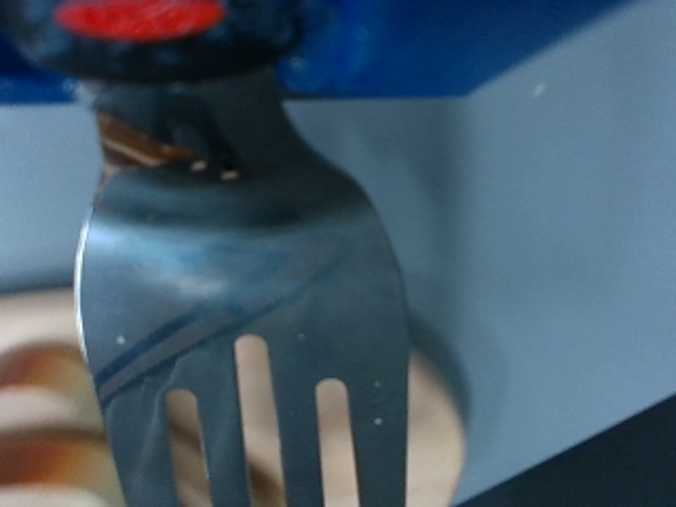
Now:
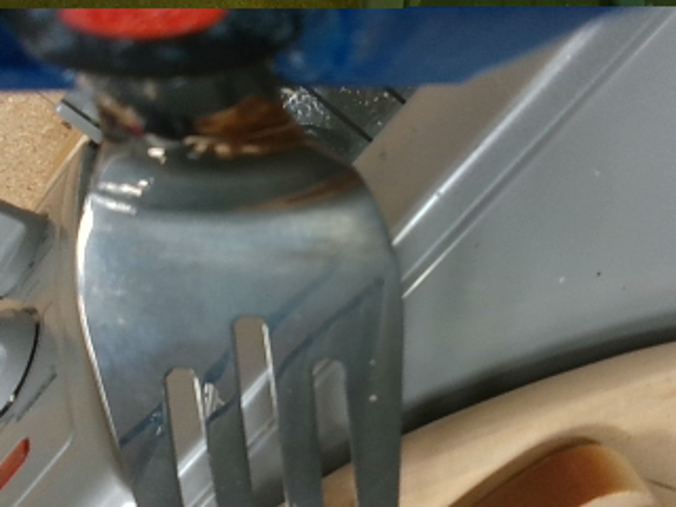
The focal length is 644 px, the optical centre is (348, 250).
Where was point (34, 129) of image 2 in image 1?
out of view
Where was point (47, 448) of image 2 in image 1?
out of view
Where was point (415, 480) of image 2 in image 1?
out of view
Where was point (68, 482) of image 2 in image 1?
out of view
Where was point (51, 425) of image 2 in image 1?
out of view
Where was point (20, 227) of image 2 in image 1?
out of view
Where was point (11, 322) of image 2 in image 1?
out of view
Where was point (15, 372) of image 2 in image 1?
out of view
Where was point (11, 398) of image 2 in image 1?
out of view
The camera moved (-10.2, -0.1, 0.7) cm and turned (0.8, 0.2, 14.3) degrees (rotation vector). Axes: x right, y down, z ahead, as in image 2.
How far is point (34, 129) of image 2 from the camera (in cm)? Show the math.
Same point in image 1: out of view, so can't triangulate
Depth by eye ≈ 33.6 cm
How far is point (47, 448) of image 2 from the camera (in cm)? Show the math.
Same point in image 1: out of view, so can't triangulate
Depth by eye ≈ 16.8 cm
